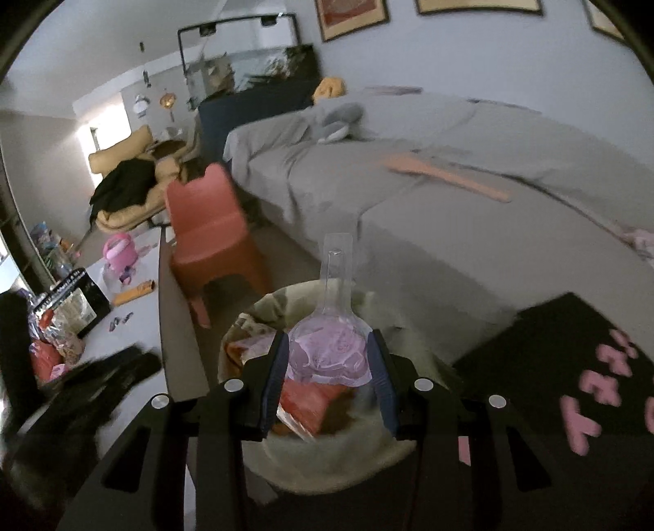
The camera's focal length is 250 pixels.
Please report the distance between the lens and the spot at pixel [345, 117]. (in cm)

120.8 centimeters

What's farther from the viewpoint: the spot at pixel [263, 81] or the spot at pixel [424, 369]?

the spot at pixel [263, 81]

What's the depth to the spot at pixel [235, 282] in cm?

118.0 centimeters

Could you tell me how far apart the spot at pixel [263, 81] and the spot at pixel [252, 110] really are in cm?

32.0 centimeters

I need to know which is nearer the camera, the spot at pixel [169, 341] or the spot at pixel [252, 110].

the spot at pixel [169, 341]

